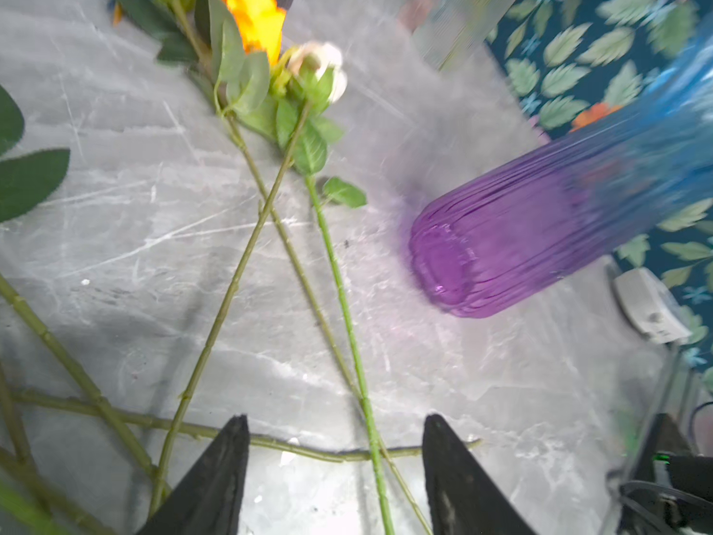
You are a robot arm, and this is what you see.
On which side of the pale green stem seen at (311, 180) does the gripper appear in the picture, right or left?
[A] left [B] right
B
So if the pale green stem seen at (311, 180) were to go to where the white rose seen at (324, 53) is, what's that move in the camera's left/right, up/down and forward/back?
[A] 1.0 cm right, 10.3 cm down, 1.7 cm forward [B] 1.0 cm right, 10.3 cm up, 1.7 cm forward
B
